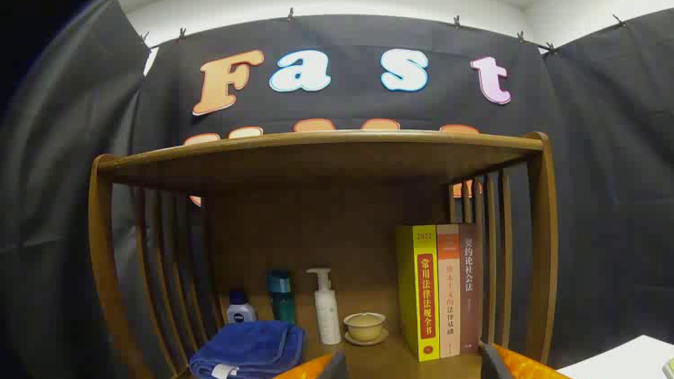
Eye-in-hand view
From the lens, point (432,162) is about 41 cm away.
The camera sees point (619,214) at a depth of 87 cm.
From the lens, point (222,251) is about 67 cm away.
Between point (279,151) and point (614,158), the one that comes first in depth is point (279,151).
The distance from the camera to point (649,222) is 72 cm.
Looking through the camera, point (508,160) is about 36 cm away.
Point (619,214) and point (508,160) sit about 113 cm from each other.
